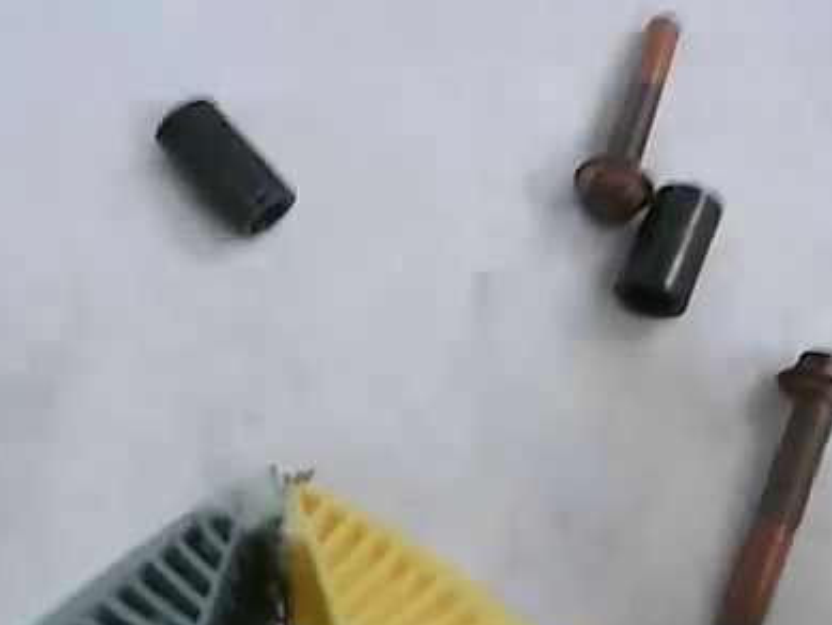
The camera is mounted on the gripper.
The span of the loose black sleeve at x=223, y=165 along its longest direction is 1.4 in.
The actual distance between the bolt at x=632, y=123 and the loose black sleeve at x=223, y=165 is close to 4.4 in.
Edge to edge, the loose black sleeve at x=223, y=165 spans 0.7 in.
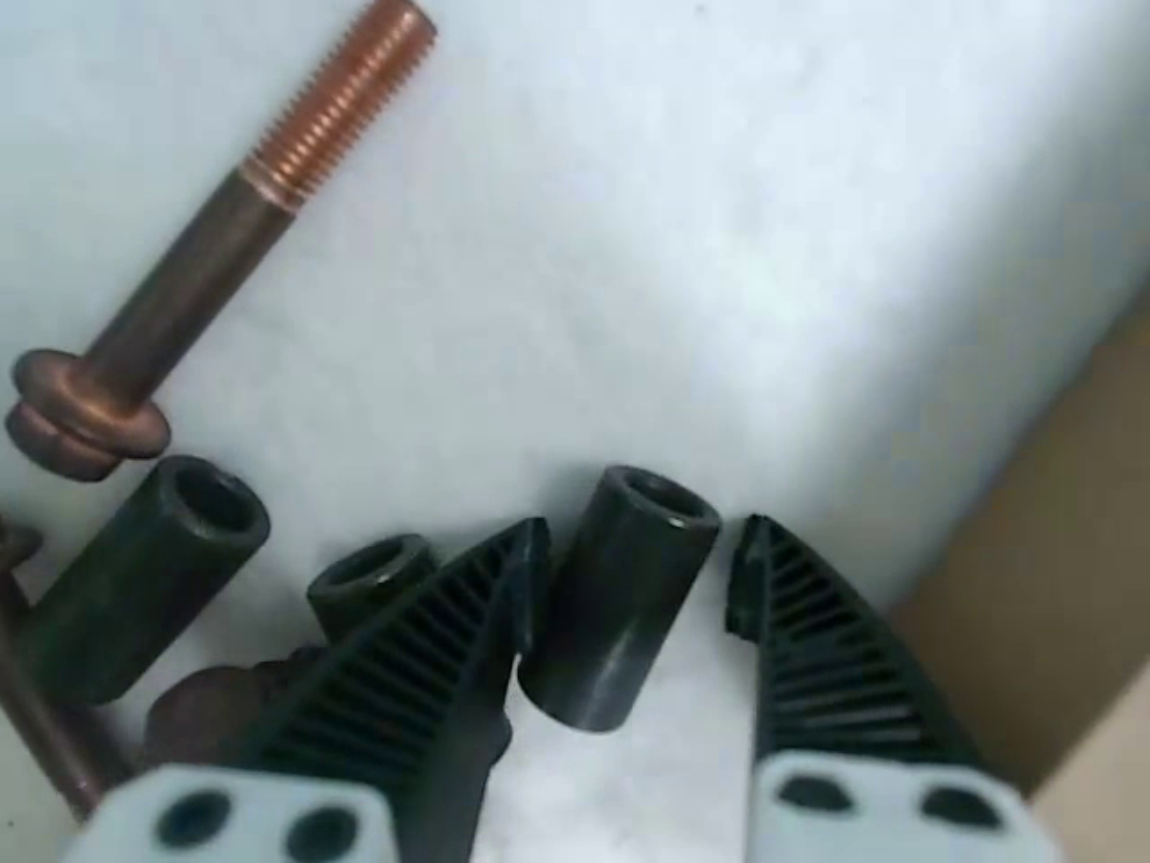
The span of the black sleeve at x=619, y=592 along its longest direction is 1.5 in.
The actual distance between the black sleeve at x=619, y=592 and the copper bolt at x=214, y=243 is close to 2.7 in.
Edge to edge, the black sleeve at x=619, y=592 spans 0.7 in.
